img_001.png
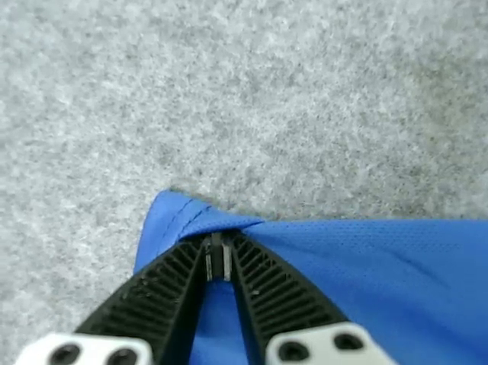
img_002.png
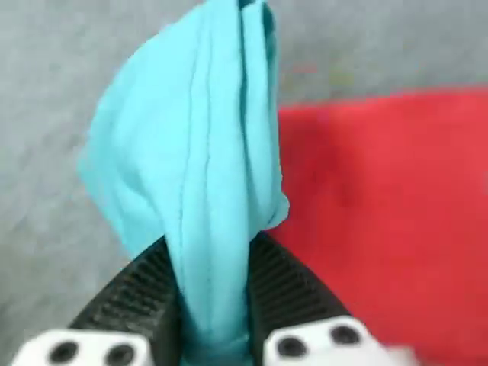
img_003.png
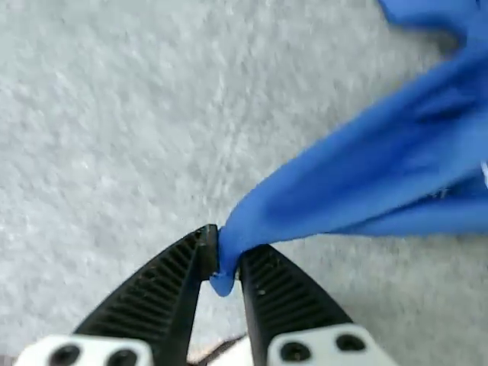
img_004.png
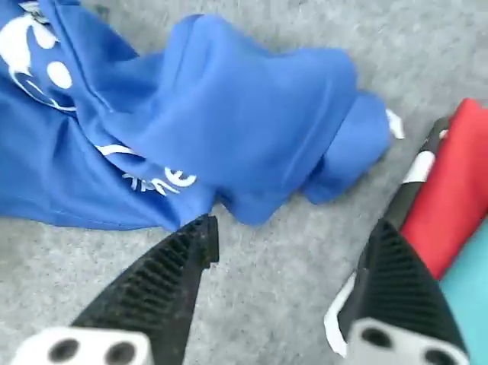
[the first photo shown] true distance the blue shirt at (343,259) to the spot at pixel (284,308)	4.2 cm
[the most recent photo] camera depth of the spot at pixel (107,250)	22.4 cm
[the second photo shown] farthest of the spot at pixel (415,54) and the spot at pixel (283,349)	the spot at pixel (415,54)
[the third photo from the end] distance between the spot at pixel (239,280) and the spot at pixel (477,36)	28.8 cm
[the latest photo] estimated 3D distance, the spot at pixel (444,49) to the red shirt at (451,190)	9.1 cm
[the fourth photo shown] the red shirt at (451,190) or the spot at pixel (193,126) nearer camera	the spot at pixel (193,126)
